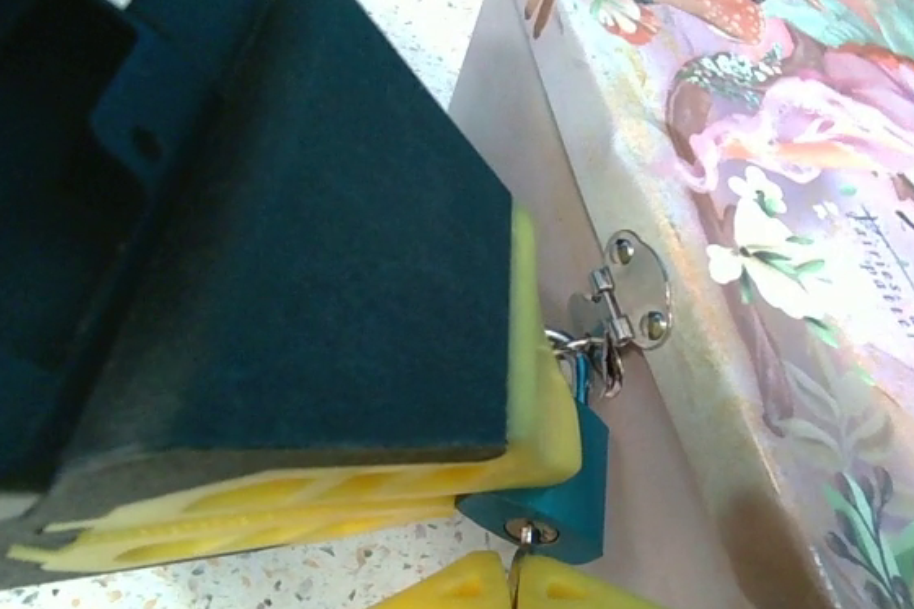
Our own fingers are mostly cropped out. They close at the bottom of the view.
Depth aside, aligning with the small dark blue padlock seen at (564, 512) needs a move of 1 cm to the right and 1 cm up.
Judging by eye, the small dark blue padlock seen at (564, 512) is 9 cm from the camera.
